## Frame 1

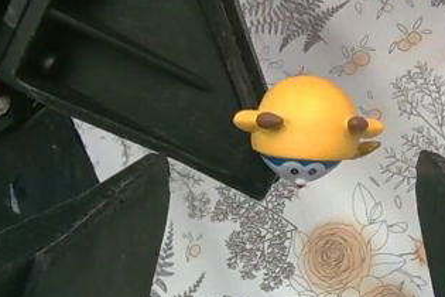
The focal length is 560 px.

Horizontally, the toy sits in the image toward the right.
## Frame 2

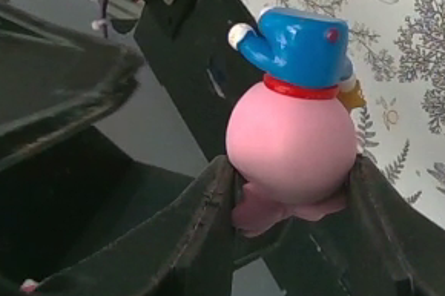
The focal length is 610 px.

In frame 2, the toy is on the right.
